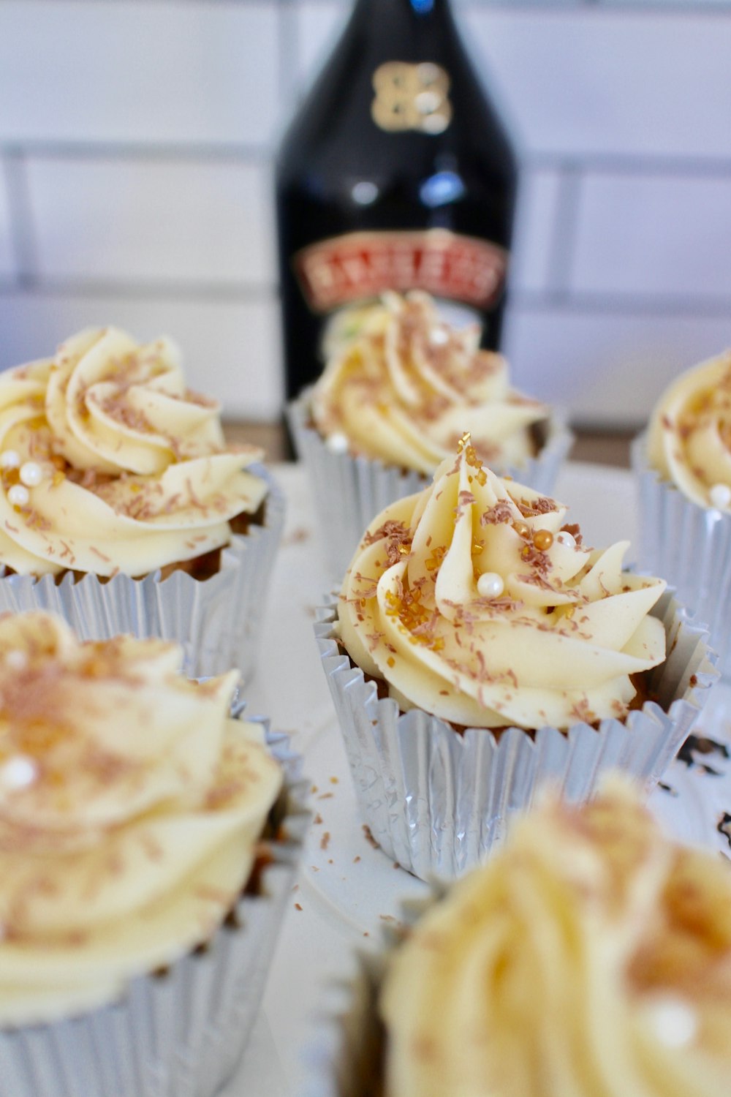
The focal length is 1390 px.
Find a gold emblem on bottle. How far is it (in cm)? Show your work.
Pixel: (411, 96)
Edge pixels: (373, 88), (450, 107)
Size in pixels = √((450 - 373)² + (107 - 88)²) = 79 px
Actual size ≈ 2.3 cm
Distance = focal length × actual size / size in pixels = 1390 × 2.3 / 79 = 40.5 cm
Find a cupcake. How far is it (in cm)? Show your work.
Pixel: (495, 665)
Edge pixels: (361, 809), (617, 543)
Size in pixels = √((617 - 361)² + (809 - 543)²) = 369 px
Actual size ≈ 6.9 cm
Distance = focal length × actual size / size in pixels = 1390 × 6.9 / 369 = 26.0 cm
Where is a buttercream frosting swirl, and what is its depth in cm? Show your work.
Pixel: (496, 607)
Edge pixels: (354, 556), (661, 662)
Size in pixels = √((661 - 354)² + (662 - 556)²) = 325 px
Actual size ≈ 6.1 cm
Distance = focal length × actual size / size in pixels = 1390 × 6.1 / 325 = 26.1 cm
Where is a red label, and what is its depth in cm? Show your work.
Pixel: (400, 268)
Edge pixels: (295, 268), (505, 265)
Size in pixels = √((505 - 295)² + (268 - 265)²) = 210 px
Actual size ≈ 6.3 cm
Distance = focal length × actual size / size in pixels = 1390 × 6.3 / 210 = 41.7 cm
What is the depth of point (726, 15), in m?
0.429
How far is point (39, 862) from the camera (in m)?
0.218
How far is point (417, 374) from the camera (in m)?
0.354
